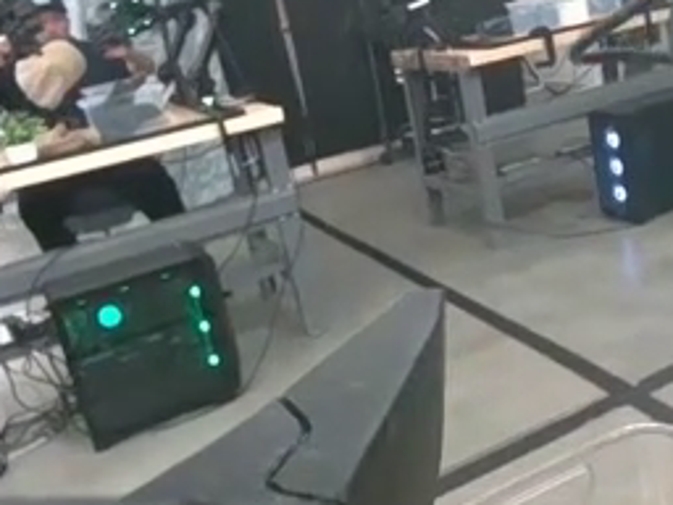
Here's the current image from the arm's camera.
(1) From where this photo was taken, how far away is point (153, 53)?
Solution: 325.7 centimetres.
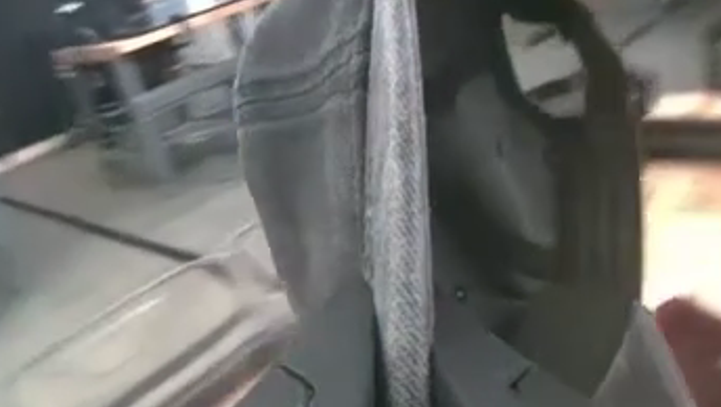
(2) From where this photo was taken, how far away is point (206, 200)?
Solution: 339.0 centimetres.
